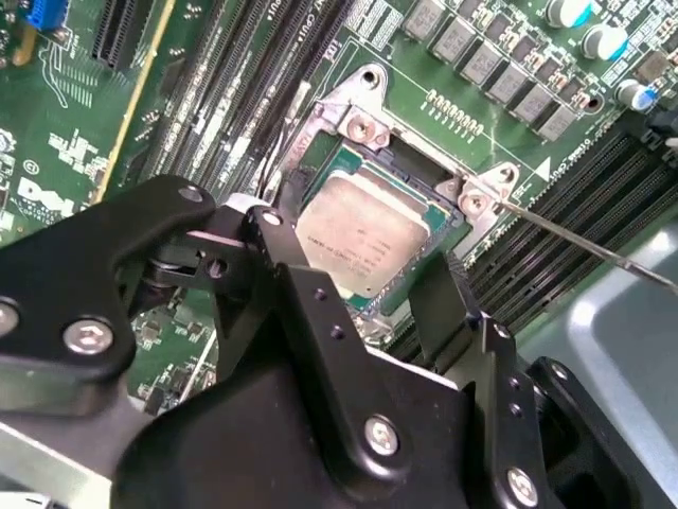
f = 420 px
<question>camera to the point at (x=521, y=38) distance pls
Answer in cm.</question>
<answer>~11.9 cm</answer>
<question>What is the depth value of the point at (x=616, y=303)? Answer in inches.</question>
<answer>~6.3 in</answer>
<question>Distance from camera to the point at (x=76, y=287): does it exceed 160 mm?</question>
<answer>No</answer>
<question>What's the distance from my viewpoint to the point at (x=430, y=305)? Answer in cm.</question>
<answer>~14.6 cm</answer>
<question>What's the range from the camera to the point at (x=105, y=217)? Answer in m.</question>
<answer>~0.085 m</answer>
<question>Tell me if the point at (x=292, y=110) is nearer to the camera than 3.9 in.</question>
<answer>No</answer>
